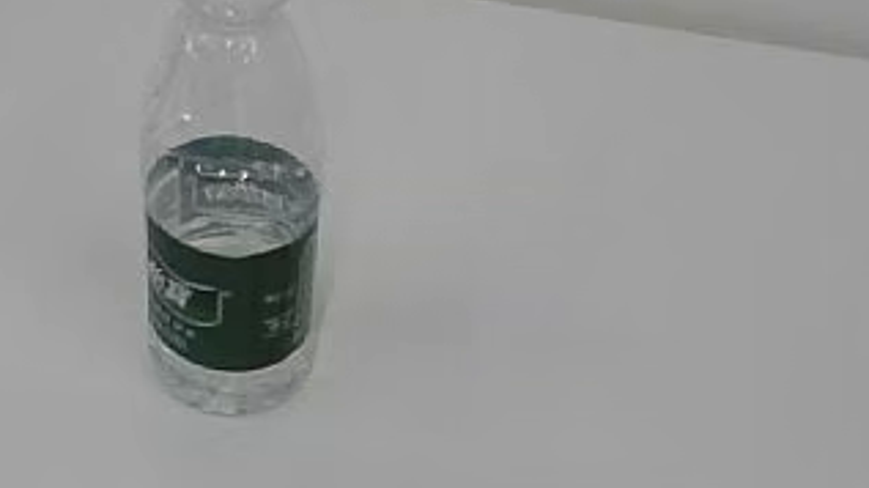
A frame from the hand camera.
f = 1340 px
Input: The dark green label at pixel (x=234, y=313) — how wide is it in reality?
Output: about 5.4 cm
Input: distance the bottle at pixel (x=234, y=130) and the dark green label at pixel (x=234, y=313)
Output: about 6.3 cm
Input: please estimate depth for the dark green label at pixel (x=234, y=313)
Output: about 44.0 cm
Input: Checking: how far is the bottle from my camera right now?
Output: about 40.7 cm
